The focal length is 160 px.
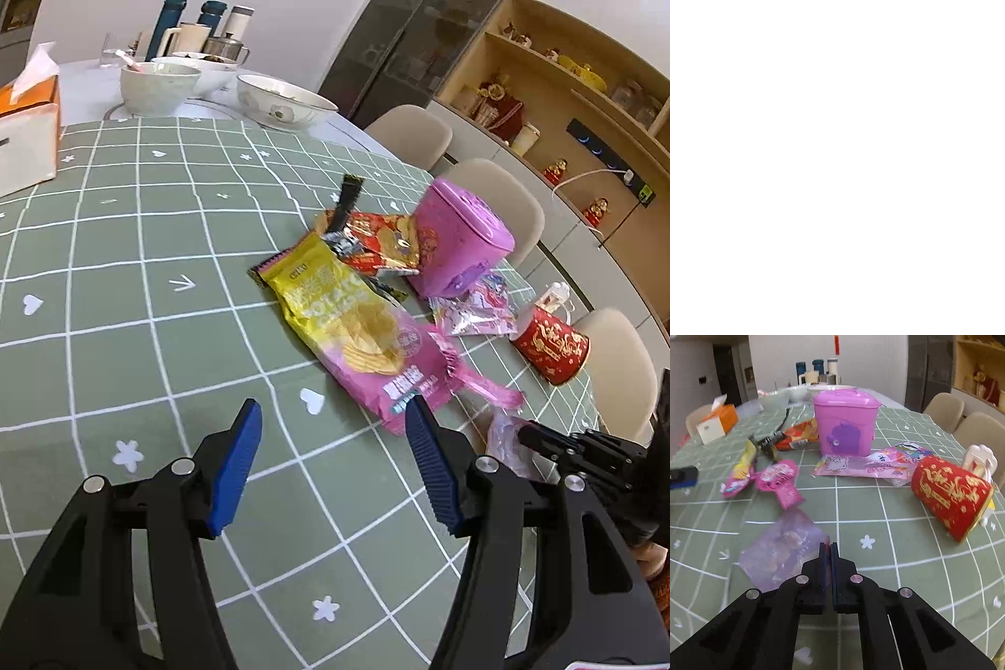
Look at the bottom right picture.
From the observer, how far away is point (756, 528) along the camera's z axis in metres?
0.145

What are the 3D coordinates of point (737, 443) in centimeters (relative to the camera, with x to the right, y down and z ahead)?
(-22.4, -13.7, 29.1)

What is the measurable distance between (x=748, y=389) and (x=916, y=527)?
4.508 meters

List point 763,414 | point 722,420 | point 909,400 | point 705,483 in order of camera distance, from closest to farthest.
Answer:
point 705,483
point 722,420
point 763,414
point 909,400

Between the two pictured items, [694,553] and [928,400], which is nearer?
[694,553]

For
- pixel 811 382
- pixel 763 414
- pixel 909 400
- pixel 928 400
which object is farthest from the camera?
pixel 909 400

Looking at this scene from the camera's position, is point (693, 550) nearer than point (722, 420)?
Yes

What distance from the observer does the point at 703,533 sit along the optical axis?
0.450ft

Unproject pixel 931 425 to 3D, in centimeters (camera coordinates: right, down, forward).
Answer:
(28.5, -23.2, 37.8)

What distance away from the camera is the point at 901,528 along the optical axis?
0.480 ft

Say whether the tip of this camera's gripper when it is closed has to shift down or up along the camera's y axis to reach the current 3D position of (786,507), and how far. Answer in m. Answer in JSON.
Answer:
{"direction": "up", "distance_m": 0.036}

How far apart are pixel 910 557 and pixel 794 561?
10.1 centimetres

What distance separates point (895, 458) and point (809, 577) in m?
0.182

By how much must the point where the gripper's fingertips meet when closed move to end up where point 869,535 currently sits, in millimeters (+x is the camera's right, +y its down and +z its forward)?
(37, -11, 15)

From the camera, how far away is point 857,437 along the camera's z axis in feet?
0.631

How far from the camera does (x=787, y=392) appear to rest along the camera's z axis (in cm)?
43.9

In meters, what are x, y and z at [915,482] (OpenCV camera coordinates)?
(0.083, -0.021, 0.153)

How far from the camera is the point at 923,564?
12.0 cm

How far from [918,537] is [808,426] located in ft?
0.730

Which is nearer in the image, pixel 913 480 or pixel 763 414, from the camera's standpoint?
pixel 913 480

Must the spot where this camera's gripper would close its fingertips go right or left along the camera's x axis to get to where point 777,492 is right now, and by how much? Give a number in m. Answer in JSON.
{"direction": "left", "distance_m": 0.052}

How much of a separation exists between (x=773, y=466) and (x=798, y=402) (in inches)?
19.76

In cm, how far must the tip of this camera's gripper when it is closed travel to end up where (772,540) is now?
5.3

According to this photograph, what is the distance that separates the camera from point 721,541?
13.2 centimetres

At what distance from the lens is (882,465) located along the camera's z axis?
18.5 centimetres

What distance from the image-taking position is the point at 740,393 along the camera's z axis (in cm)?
265.9

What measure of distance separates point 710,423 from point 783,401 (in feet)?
0.865
